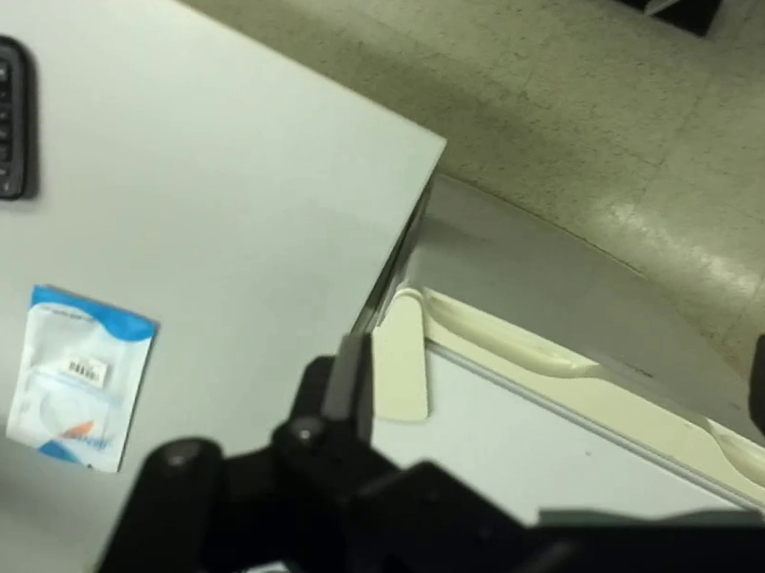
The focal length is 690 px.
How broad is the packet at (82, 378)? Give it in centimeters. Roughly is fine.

14 cm.

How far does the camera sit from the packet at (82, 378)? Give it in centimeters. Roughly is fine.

82 cm.

